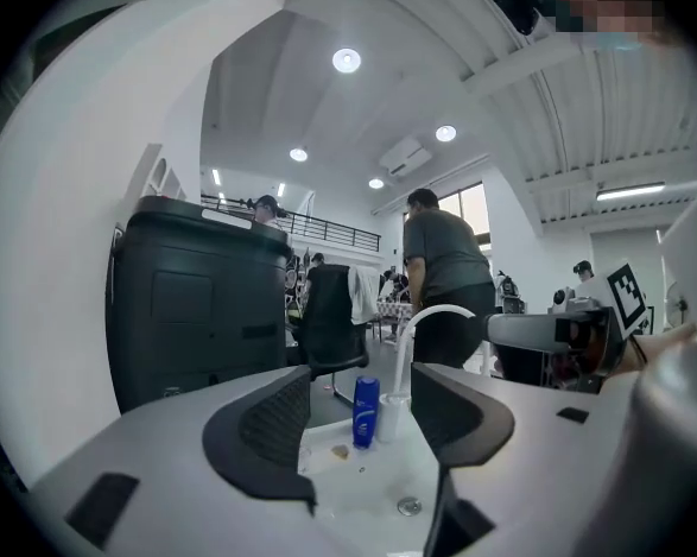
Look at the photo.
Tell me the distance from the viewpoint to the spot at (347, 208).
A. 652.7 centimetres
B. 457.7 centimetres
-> A
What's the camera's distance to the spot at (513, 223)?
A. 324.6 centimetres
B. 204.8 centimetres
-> A
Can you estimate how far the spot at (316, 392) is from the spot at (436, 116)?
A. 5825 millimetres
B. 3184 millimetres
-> A
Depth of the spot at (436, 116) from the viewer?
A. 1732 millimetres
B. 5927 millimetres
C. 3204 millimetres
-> C
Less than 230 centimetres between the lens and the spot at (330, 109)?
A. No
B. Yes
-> A
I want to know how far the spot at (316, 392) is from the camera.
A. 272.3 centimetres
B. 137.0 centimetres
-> B
